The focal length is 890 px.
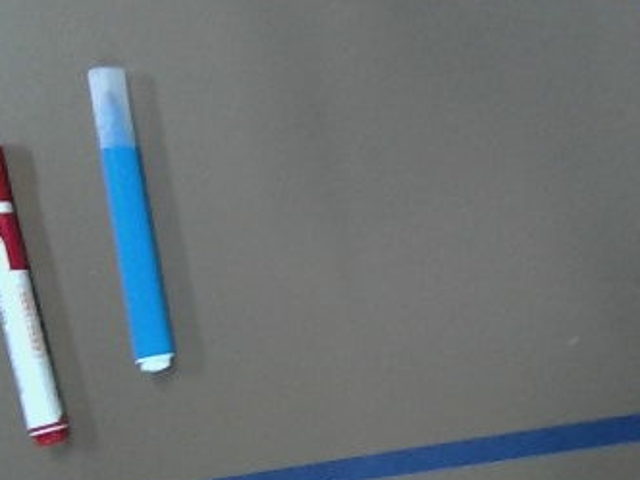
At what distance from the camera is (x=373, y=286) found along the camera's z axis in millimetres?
349

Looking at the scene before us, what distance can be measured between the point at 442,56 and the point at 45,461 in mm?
260

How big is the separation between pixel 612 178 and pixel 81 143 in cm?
23.7

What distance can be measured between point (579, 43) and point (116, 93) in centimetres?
19.8

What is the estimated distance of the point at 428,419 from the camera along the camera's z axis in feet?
1.10

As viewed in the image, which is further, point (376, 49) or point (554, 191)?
point (376, 49)

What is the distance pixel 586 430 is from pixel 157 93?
229mm

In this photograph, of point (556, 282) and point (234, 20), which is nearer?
point (556, 282)

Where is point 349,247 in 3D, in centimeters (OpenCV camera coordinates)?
(1.2, 0.3, 35.3)

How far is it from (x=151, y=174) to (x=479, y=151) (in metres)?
0.15

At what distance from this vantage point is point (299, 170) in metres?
0.36

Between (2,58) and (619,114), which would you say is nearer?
(619,114)

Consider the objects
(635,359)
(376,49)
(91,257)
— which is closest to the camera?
(635,359)

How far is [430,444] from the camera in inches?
13.23

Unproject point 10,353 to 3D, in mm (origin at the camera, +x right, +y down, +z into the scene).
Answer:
(-145, 54, 434)

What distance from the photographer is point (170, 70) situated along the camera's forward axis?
39.5cm

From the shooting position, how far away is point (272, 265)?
37.0 centimetres

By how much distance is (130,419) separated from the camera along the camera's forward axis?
402 millimetres

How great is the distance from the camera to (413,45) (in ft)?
1.12

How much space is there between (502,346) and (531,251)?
37mm

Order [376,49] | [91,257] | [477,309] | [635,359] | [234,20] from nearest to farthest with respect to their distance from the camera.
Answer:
[635,359]
[477,309]
[376,49]
[234,20]
[91,257]

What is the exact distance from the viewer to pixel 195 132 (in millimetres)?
388

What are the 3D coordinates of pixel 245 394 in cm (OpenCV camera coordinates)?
(-3.1, 6.5, 37.5)
